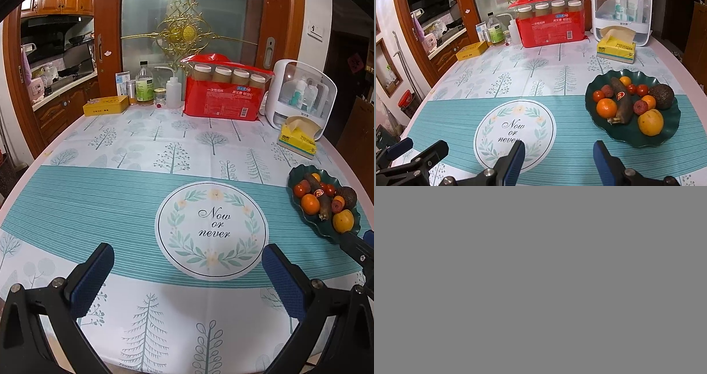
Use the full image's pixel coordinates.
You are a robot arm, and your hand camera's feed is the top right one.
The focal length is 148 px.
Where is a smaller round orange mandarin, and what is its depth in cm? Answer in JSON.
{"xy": [606, 108], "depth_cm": 28.5}
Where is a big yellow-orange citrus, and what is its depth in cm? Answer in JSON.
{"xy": [650, 122], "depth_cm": 23.3}
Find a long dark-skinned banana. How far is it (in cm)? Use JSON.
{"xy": [623, 100], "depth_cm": 28.8}
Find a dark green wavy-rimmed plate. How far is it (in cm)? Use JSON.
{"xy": [630, 134], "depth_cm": 26.6}
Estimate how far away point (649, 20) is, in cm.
44.2
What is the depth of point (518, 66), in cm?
51.2
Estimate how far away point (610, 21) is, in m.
0.482
